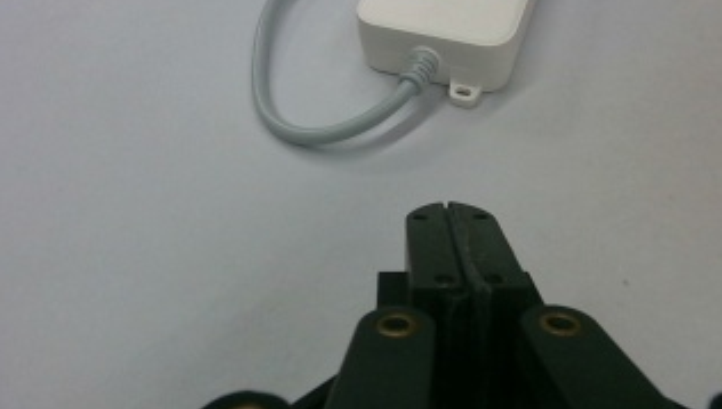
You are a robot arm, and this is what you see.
line length the point at <668, 341> to the point at <254, 323> (cm) = 14
extra camera distance the point at <97, 231> compared to the point at <668, 341> (cm) = 6
depth difference (the point at <629, 28> farther than the point at <53, 305>) (cm) = 3
the point at <528, 67> to the point at <97, 231> dist (cm) = 20
the point at <528, 67> vs the point at <373, 291> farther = point at <528, 67>
the point at <629, 28> / the point at <373, 291> distance (cm) = 18
